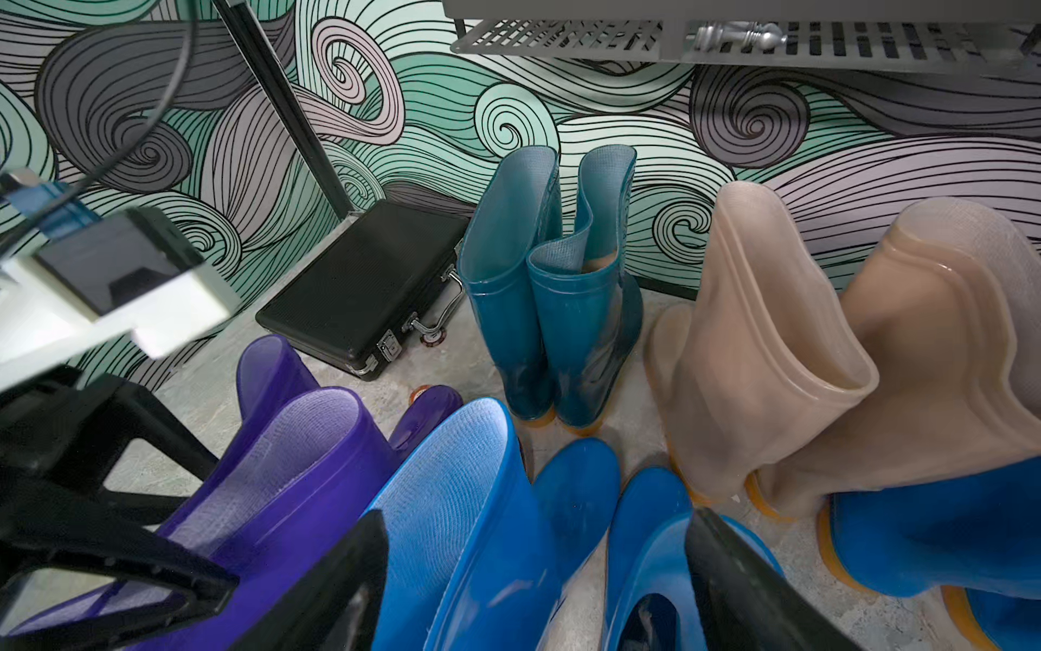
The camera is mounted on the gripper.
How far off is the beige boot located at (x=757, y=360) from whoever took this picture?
Around 21.2 cm.
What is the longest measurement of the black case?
Around 29.3 cm.
